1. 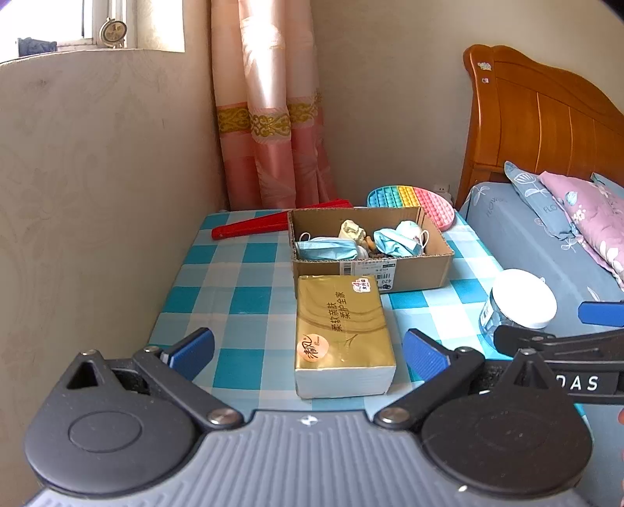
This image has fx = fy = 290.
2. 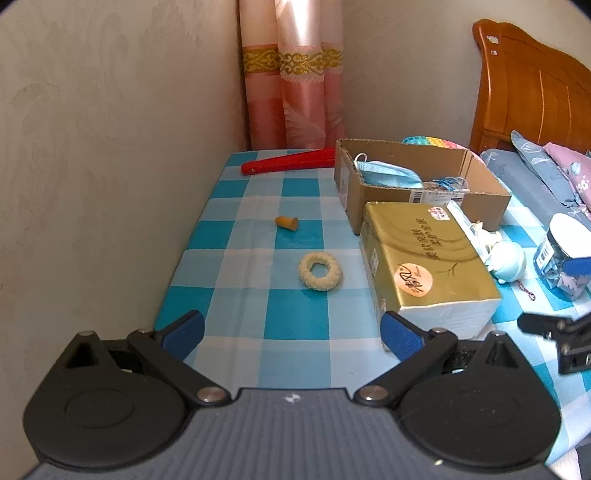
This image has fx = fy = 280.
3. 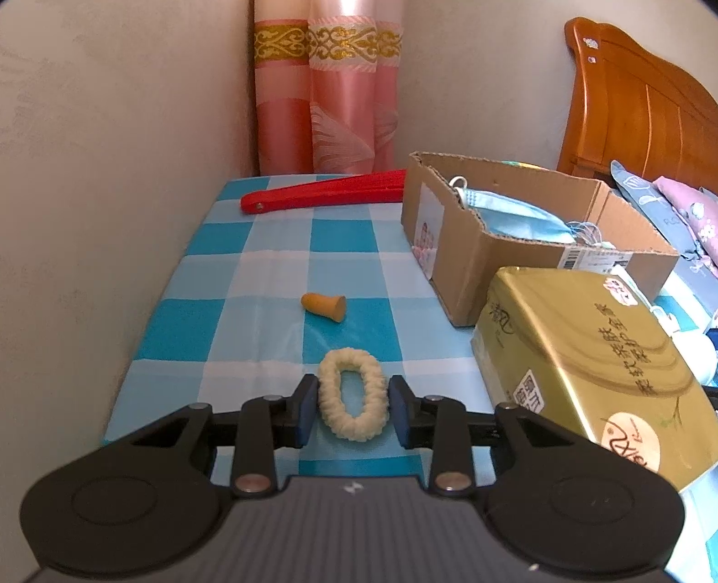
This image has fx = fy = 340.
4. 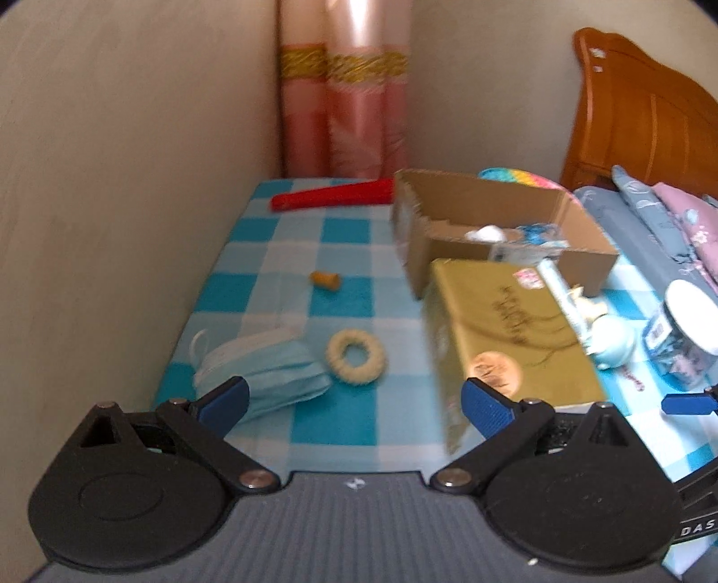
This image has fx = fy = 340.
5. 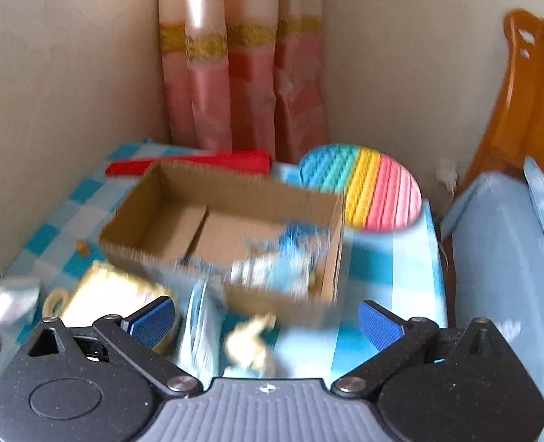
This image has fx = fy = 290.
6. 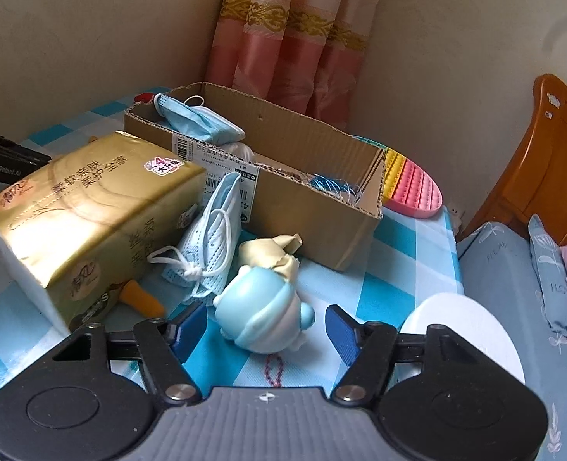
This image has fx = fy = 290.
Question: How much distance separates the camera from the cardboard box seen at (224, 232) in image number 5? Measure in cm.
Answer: 33.1

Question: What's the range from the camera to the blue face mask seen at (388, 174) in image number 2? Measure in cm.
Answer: 29.4

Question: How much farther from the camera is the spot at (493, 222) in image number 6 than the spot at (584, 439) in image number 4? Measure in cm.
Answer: 71.0

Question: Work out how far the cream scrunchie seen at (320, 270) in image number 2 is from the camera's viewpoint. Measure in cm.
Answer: 27.3

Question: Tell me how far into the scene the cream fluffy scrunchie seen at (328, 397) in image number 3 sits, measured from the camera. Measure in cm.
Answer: 14.0

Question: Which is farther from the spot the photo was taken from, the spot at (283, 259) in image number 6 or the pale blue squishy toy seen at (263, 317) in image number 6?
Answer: spot at (283, 259) in image number 6

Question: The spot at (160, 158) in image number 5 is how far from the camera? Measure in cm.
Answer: 43.7

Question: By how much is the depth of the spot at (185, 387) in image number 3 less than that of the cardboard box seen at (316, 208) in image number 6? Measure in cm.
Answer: 4.2

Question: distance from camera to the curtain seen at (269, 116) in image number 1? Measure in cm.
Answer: 52.6

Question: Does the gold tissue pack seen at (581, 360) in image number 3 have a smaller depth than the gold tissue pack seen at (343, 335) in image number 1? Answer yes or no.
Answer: yes

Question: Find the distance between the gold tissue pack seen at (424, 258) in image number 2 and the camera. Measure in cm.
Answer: 19.5

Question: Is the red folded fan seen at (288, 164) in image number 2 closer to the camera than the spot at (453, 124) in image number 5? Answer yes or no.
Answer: yes

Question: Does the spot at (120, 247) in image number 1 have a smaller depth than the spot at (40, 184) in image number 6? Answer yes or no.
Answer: no

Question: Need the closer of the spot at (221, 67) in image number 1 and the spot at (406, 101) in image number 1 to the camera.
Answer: spot at (221, 67) in image number 1

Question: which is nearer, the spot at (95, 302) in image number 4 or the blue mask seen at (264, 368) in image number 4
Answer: spot at (95, 302) in image number 4

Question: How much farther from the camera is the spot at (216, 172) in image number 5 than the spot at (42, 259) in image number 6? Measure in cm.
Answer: 21.3

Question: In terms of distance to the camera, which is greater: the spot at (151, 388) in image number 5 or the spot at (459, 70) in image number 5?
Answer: spot at (459, 70) in image number 5

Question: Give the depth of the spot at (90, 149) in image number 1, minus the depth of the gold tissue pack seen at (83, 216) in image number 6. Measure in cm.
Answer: 9.6

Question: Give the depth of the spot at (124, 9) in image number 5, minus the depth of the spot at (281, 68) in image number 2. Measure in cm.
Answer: -13.8

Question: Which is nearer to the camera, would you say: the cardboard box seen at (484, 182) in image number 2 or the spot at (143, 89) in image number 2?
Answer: spot at (143, 89) in image number 2

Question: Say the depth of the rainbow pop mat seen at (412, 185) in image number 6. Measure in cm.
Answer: 39.4

